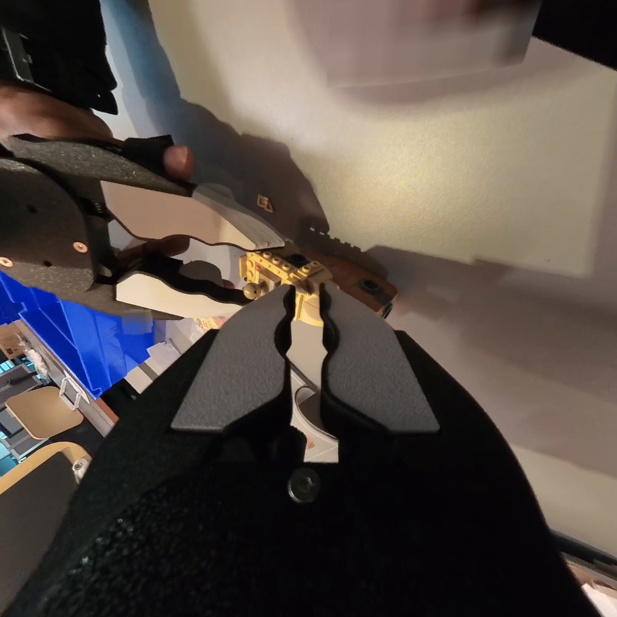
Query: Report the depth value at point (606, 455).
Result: Depth: 15.2 centimetres.
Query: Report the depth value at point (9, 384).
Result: Depth: 216.2 centimetres.
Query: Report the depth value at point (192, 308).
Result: Depth: 17.3 centimetres.
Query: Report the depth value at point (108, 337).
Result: Depth: 34.1 centimetres.
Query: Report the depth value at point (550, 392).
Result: Depth: 15.3 centimetres.
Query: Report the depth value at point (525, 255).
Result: Depth: 13.2 centimetres.
